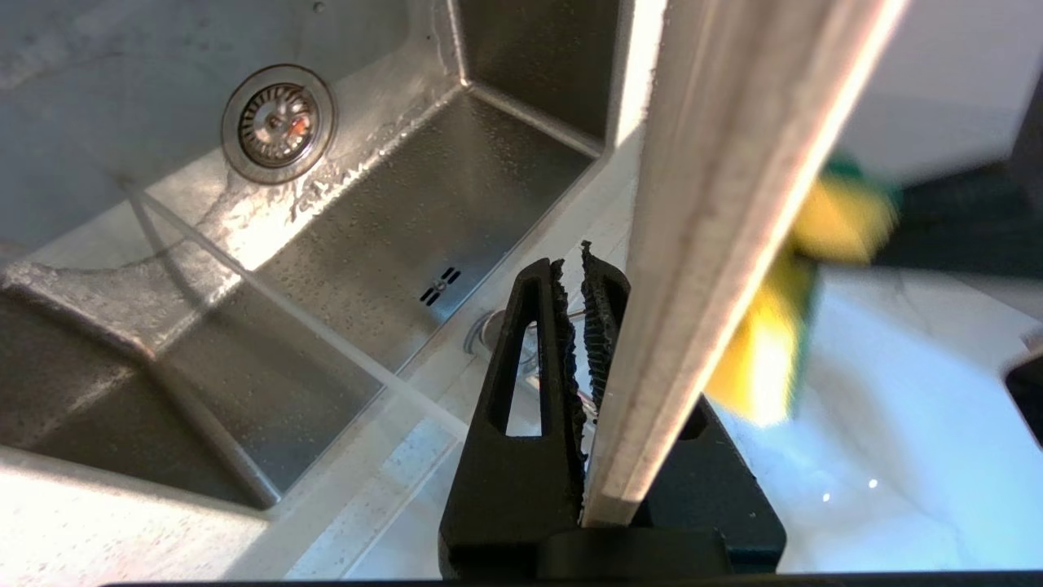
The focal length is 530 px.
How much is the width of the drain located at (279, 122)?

4.3 in

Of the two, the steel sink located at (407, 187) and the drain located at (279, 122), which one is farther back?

the steel sink

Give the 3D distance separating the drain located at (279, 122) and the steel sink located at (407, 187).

5.9 in

